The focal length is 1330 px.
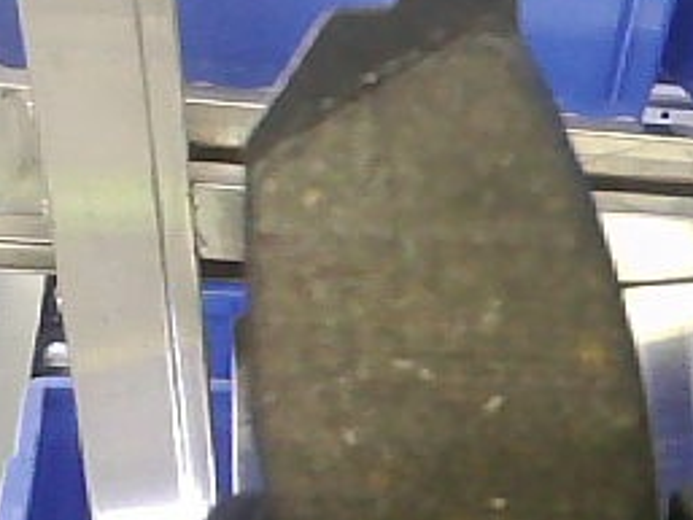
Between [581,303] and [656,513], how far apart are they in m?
0.019

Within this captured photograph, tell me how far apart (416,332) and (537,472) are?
0.050ft

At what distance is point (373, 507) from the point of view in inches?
4.34

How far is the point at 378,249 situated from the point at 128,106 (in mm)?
508

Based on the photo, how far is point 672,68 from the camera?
0.835 m

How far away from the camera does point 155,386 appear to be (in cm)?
66.9

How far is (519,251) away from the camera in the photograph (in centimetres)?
11.1

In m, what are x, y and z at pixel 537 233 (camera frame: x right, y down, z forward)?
(0.016, -0.002, 0.111)

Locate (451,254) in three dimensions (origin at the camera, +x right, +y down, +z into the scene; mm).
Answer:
(9, 0, 111)

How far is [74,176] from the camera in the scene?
618 mm

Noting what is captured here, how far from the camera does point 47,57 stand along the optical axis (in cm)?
59.3

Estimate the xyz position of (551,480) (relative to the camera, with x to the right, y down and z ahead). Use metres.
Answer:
(0.017, 0.018, 0.109)

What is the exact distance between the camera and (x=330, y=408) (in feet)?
0.362

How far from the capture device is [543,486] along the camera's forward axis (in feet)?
0.358

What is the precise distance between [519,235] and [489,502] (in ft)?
0.073

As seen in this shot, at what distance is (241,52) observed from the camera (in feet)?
2.477

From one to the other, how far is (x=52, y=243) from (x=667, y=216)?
314 millimetres
